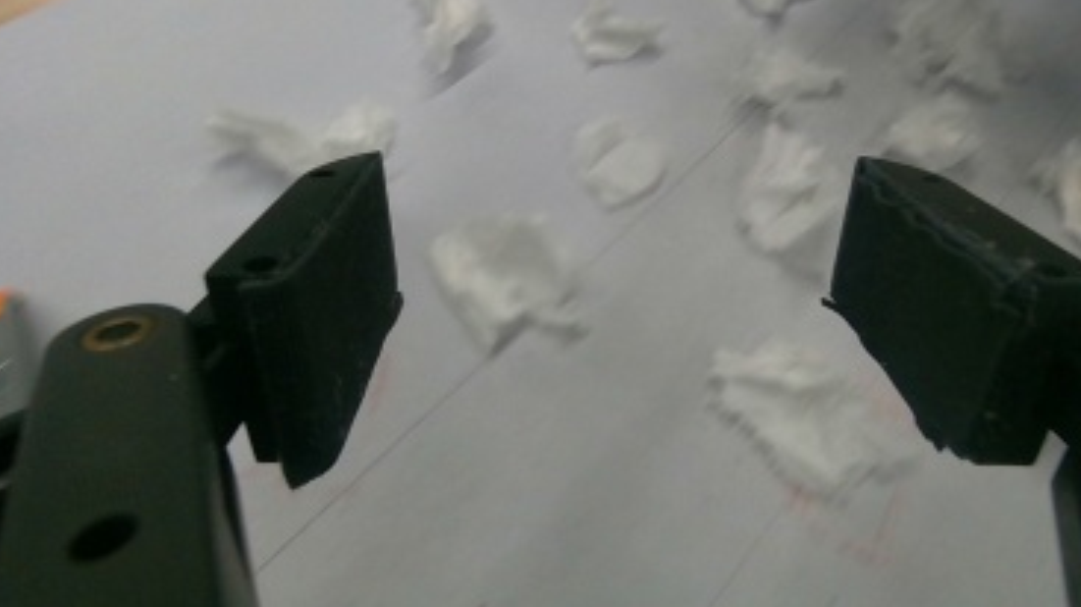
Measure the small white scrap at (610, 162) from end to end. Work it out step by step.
True size ≈ 3.1 cm
Endpoints: (581, 177), (652, 142)
Size in the image = √((652 - 581)² + (177 - 142)²) = 79 px
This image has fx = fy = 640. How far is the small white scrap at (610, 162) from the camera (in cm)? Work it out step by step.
Depth = focal length × true size / size in the image = 640 × 3.1 / 79 = 25.1 cm
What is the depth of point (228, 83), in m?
0.274
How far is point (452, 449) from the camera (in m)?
0.187
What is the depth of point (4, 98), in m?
0.274
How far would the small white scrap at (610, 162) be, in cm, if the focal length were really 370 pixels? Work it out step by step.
Depth = focal length × true size / size in the image = 370 × 3.1 / 79 = 14.5 cm
